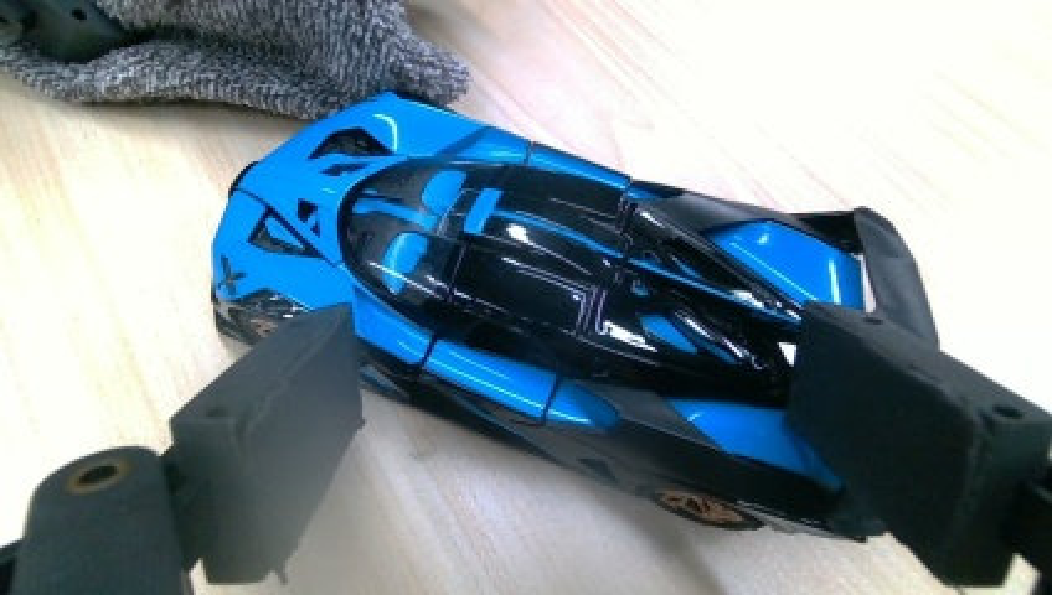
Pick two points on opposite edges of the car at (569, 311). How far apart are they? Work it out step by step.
Real span: about 6.3 cm
Edge pixels: (536, 449), (605, 167)
Span in the image = sqrt((605 - 536)^2 + (449 - 167)^2) = 290 px
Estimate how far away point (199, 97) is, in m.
0.154
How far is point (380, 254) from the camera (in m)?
0.110
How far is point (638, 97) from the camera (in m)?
0.174
